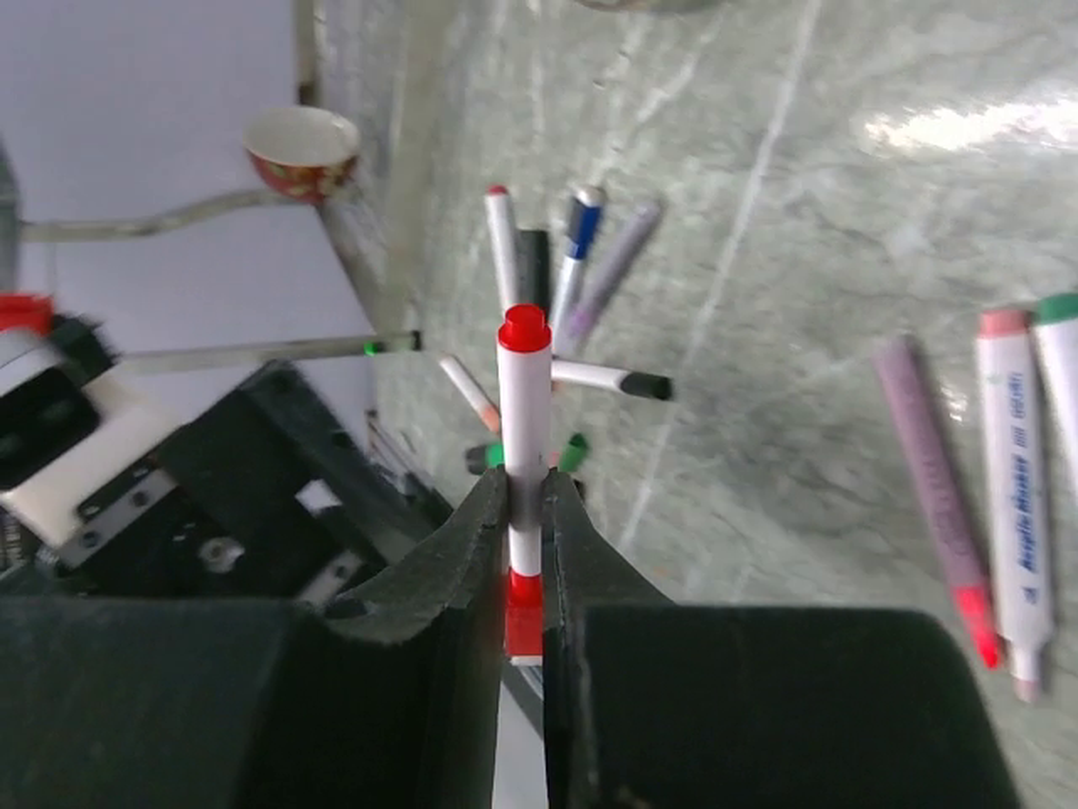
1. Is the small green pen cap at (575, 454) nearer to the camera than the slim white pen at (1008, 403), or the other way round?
slim white pen
